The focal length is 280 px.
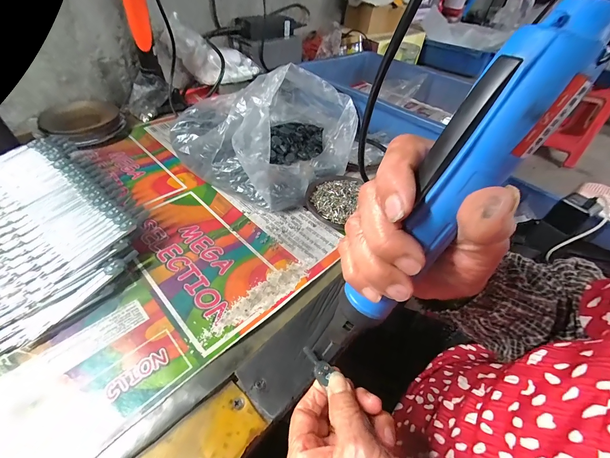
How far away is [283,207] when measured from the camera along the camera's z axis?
378 mm

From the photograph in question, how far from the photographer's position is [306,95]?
436 millimetres

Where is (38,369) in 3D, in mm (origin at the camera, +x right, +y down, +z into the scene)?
(-216, 114, 224)

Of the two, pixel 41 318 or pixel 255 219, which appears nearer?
pixel 41 318

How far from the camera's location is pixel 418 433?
260 millimetres

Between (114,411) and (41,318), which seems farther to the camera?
(41,318)

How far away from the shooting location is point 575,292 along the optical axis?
0.822 ft

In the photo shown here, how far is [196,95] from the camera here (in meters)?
0.635

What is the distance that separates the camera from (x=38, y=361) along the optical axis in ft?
0.748

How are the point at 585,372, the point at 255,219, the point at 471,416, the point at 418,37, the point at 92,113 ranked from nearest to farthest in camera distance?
the point at 585,372 < the point at 471,416 < the point at 255,219 < the point at 92,113 < the point at 418,37

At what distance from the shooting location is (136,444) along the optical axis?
0.191 m

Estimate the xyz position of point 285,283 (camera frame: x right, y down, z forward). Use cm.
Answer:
(-2.1, 5.9, 29.6)

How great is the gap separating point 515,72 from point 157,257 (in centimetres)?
33.3

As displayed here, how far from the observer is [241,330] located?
0.255 metres

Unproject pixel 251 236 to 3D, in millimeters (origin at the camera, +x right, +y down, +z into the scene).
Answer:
(-67, 10, 343)

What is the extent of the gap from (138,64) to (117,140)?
0.576ft

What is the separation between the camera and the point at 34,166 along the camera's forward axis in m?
0.358

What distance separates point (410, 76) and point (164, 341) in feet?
2.599

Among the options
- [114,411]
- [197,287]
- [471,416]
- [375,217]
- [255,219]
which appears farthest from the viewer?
[255,219]

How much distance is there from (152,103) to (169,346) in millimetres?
510

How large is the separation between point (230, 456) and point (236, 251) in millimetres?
189

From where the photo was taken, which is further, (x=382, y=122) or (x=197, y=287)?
(x=382, y=122)

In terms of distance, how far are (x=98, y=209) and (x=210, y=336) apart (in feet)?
0.649
